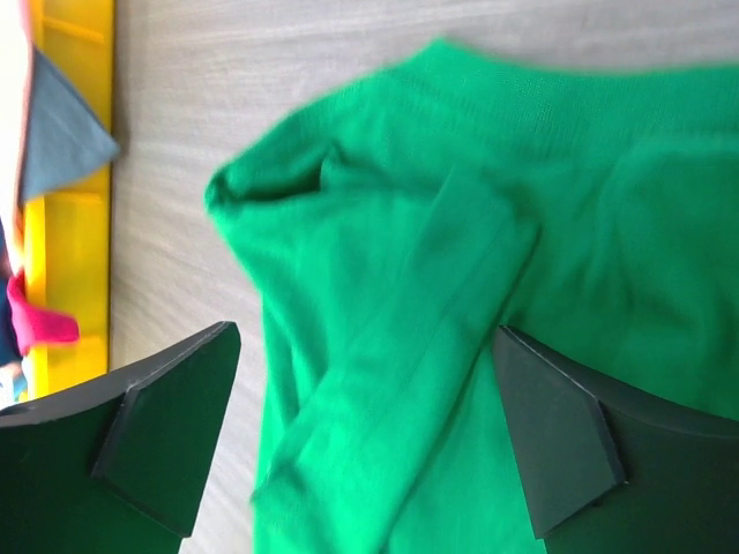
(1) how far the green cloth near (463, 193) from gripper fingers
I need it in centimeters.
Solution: 5.6 cm.
